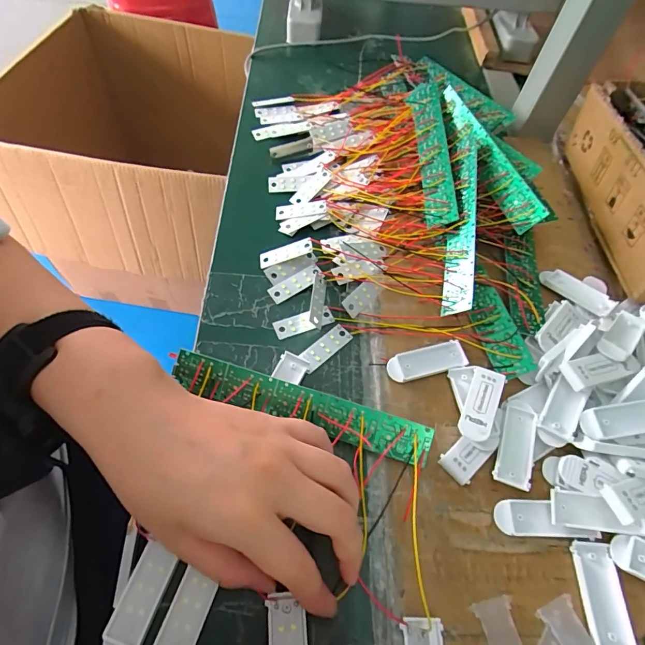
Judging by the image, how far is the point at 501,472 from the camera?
24.8cm

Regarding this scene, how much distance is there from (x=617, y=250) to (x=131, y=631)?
0.42 m

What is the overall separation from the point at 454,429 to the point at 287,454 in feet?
0.42

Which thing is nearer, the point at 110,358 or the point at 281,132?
the point at 110,358

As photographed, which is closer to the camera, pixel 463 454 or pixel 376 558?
pixel 376 558

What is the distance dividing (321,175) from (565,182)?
253mm

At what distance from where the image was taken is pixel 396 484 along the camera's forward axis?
0.25 meters

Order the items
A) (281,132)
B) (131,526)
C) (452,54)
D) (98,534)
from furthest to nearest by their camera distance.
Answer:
(452,54) → (281,132) → (98,534) → (131,526)

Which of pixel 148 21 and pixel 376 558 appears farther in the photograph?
pixel 148 21

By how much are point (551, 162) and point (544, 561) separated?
0.38m

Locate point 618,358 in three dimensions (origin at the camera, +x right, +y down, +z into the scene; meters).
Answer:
(0.200, 0.025, 0.270)

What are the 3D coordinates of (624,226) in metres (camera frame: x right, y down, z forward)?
(0.241, -0.076, 0.320)

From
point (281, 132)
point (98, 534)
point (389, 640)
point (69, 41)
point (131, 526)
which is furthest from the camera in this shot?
point (69, 41)

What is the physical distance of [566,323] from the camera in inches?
11.66

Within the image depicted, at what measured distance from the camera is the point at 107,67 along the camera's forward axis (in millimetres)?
1076

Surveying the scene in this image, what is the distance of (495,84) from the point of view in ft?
1.79

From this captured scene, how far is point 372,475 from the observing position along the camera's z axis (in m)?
0.26

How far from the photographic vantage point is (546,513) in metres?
0.24

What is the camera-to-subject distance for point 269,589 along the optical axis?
0.701 ft

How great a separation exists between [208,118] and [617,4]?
105.8 centimetres

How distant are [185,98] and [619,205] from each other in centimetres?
114.9

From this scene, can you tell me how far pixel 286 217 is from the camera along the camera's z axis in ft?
1.20

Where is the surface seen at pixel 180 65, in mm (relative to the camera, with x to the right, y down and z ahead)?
(-392, -709, 1104)
